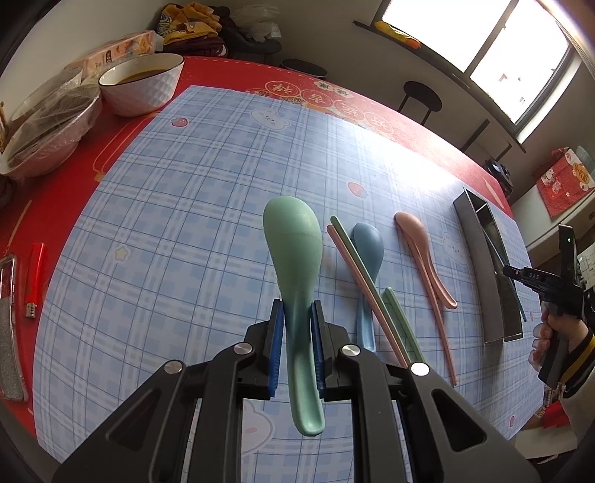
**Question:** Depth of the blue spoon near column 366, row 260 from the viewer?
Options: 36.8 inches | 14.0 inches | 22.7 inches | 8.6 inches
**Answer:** 8.6 inches

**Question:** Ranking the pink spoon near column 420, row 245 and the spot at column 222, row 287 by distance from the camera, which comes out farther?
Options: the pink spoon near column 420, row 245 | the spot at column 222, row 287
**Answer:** the pink spoon near column 420, row 245

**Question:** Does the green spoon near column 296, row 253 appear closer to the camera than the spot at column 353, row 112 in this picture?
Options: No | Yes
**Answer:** Yes

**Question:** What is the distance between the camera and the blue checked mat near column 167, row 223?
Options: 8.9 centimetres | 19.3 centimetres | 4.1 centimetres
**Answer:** 19.3 centimetres

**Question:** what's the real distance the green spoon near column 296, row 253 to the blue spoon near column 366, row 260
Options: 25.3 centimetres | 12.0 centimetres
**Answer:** 12.0 centimetres

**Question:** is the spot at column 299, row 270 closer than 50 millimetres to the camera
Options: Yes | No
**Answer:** No

